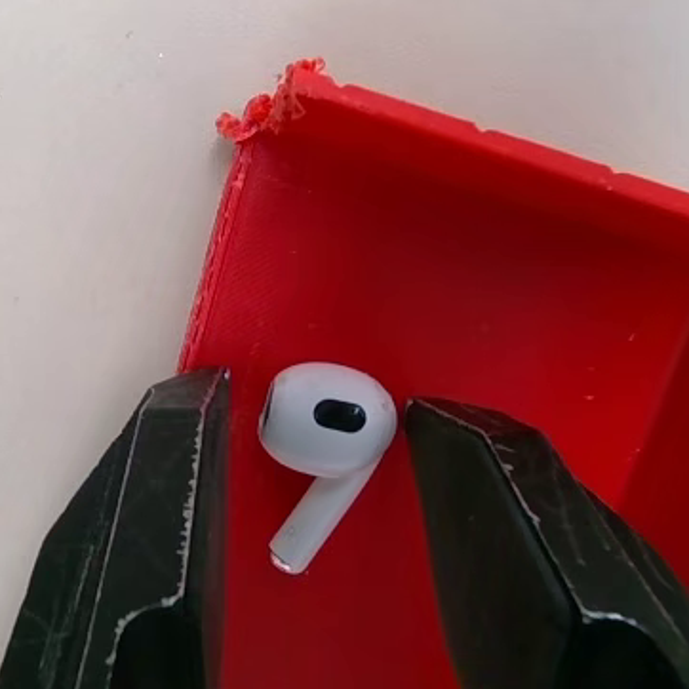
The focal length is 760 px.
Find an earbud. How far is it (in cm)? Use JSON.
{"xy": [326, 419], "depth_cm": 9.8}
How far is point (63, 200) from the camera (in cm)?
10.3
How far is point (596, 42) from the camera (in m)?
0.103
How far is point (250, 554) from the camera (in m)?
0.112
